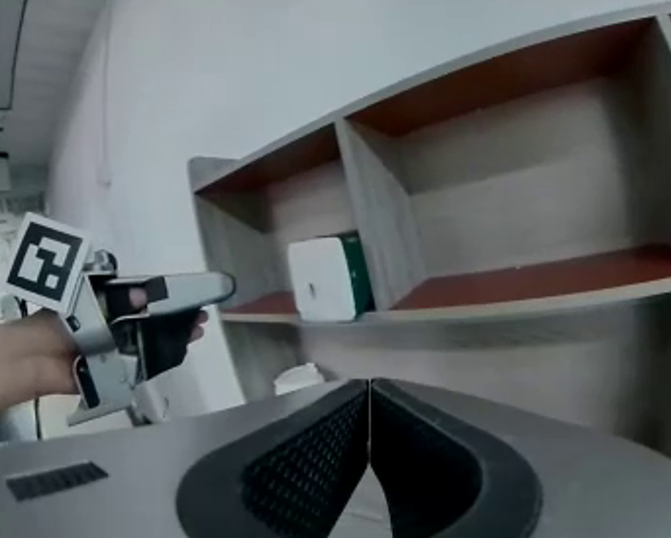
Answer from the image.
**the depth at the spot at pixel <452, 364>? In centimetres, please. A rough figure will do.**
40

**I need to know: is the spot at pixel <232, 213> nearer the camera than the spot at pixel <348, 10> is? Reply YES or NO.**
NO

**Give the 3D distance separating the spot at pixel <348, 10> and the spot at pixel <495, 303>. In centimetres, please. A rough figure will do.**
47

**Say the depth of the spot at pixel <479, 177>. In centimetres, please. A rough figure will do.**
32

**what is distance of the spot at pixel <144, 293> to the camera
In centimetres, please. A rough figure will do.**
23

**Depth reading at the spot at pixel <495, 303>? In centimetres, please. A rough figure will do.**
24

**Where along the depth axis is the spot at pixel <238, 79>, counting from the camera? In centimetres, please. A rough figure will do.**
52

